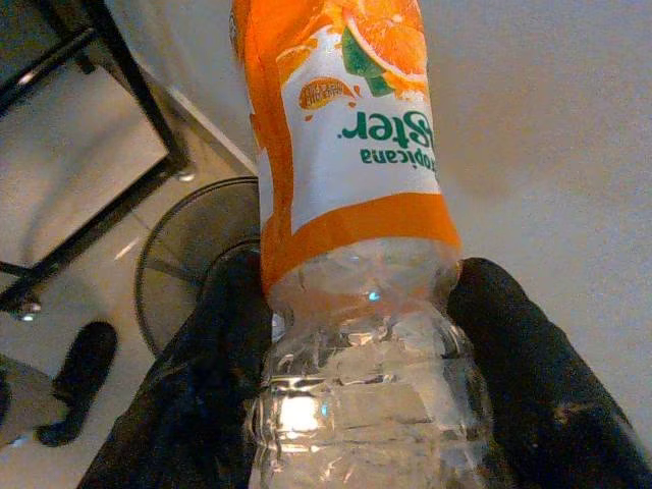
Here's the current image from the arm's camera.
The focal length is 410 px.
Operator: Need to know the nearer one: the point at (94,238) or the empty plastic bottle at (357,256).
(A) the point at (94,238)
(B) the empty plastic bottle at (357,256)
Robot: (B)
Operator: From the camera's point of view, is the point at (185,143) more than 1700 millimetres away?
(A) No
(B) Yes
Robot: (A)
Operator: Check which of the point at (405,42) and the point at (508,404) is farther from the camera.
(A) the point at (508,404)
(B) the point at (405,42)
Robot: (B)
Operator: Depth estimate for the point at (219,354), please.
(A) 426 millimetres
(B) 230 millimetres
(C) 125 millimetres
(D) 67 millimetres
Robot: (D)
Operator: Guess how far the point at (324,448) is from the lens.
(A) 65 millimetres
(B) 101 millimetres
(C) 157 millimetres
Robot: (A)
